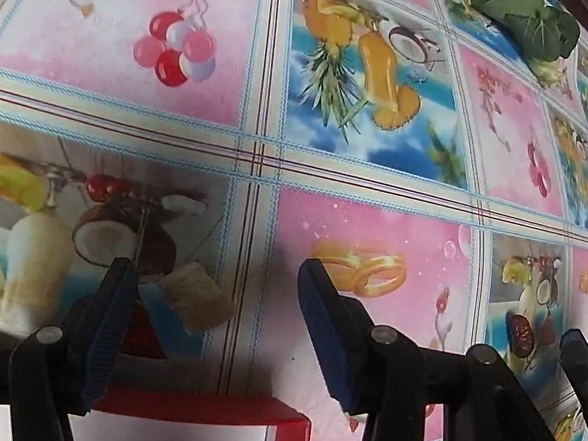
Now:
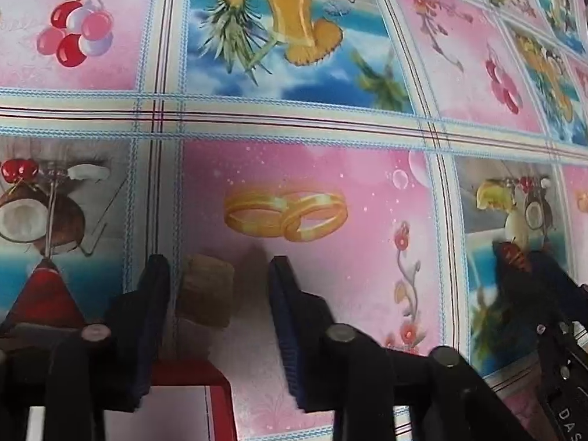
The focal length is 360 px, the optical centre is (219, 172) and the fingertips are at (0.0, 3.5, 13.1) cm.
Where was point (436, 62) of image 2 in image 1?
[490, 140]
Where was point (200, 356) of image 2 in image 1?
[265, 392]
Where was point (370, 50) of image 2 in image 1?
[440, 122]
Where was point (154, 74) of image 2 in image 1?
[256, 113]
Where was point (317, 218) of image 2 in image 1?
[382, 277]
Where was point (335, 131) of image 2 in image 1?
[406, 199]
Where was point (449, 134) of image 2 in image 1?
[491, 212]
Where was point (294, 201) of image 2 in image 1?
[366, 260]
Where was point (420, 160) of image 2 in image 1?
[467, 234]
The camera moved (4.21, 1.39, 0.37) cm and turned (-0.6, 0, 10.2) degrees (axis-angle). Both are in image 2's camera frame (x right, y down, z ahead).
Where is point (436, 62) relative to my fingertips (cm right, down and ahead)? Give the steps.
In image 1: (490, 140)
Lens distortion: too large to triangulate
Estimated depth ≈ 19.4 cm
Right of the camera ≈ 14.0 cm
Down from the camera ≈ -7.1 cm
From the fingertips = (right, down, depth) - fingertips = (14.0, -7.1, 19.4) - (0.0, 3.5, 13.1) = (14.0, -10.6, 6.3) cm
If I closed now, would that point be between the fingertips? no
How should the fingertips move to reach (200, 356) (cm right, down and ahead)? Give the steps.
In image 1: (265, 392)
Lens distortion: too large to triangulate
Estimated depth ≈ 12.4 cm
Right of the camera ≈ -0.7 cm
Down from the camera ≈ 7.0 cm
From the fingertips = (right, down, depth) - fingertips = (-0.7, 7.0, 12.4) - (0.0, 3.5, 13.1) = (-0.7, 3.5, -0.7) cm
If I closed now, would that point be between the fingertips? no
